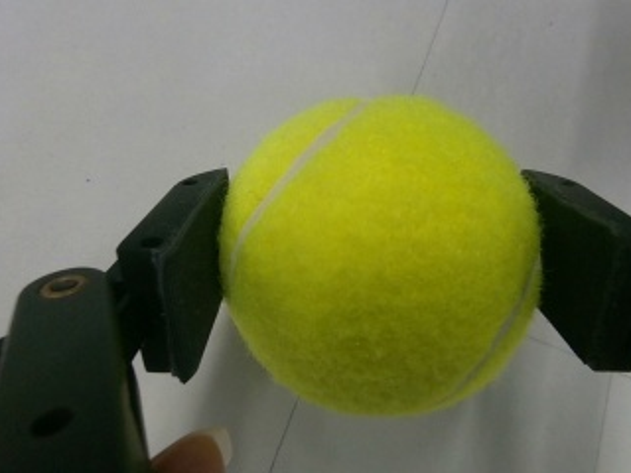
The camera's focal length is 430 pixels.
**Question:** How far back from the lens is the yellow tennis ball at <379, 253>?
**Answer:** 6.8 cm

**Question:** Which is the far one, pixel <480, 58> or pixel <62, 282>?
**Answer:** pixel <480, 58>

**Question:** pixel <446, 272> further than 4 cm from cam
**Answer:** yes

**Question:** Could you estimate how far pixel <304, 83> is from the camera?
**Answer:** 14.8 cm

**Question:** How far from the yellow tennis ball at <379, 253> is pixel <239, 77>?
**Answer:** 10.2 cm

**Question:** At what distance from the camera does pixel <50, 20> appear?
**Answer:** 14.5 cm

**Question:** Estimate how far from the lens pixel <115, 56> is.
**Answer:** 14.4 cm

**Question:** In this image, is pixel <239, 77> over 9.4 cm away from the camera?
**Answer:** yes

